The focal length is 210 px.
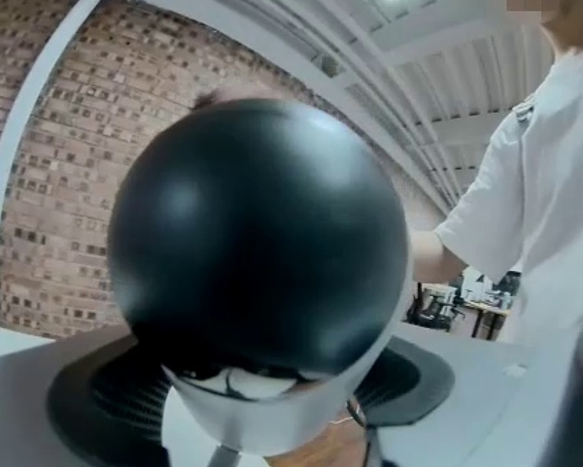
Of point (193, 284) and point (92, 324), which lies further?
point (92, 324)

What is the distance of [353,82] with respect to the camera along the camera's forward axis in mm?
1643

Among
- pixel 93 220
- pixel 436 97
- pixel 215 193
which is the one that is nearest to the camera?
pixel 215 193

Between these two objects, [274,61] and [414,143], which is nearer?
[274,61]

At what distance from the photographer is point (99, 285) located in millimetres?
807

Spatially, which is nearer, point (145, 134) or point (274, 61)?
point (145, 134)

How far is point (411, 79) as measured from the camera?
5.888 ft

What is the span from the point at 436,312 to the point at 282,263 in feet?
10.776

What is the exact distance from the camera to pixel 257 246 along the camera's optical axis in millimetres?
72

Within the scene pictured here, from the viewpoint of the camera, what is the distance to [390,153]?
8.080 feet

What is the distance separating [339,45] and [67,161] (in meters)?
1.875

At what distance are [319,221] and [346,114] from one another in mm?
2167

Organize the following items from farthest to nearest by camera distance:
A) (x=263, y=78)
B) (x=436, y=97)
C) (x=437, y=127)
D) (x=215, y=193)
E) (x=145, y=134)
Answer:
1. (x=437, y=127)
2. (x=436, y=97)
3. (x=263, y=78)
4. (x=145, y=134)
5. (x=215, y=193)

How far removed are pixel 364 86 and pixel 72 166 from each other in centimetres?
221.8

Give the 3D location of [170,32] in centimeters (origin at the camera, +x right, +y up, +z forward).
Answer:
(-68.2, 119.7, 79.5)

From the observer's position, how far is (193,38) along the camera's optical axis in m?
0.890

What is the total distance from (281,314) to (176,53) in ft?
4.852

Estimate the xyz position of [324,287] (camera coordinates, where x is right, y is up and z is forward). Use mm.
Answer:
(12, -19, 76)

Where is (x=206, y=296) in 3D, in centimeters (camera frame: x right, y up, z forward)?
(-3.1, -2.4, 7.2)

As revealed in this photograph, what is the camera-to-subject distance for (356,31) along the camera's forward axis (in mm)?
1045

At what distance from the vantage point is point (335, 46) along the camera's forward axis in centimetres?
123.4

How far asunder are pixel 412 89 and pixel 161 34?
2.476 meters

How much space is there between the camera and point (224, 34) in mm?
1002
